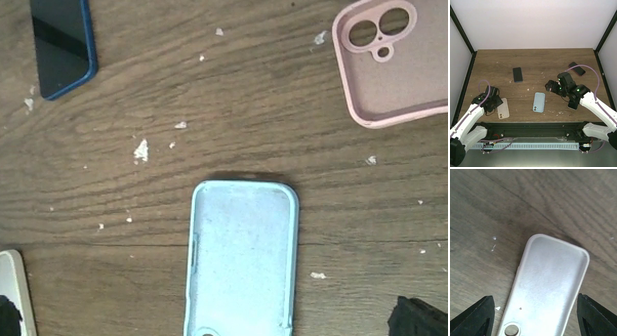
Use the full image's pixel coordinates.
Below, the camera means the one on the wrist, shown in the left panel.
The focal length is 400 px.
What's the fingertip-to-target distance if the target is the slim dark blue phone near (61, 21)? Measure in meters. Leave out the unit.
0.367
Work out how far left or right the pink phone case near (436, 45) is from the claw. Measure in meters.
right: 0.128
if the hand moves 0.2m straight ahead, does it still fall short of the pale blue phone case near (241, 296)
no
Looking down the gripper's axis, how far ahead of the tips is the pink phone case near (436, 45)? Measure in meters. Leave out the unit.
0.160
Looking through the wrist camera, do I go up or down to face the pink phone case near (436, 45) head-on?
up
Looking at the image, how far left or right of the fingertips is the pale blue phone case near (241, 296)? Measure in meters.
right: 0.026
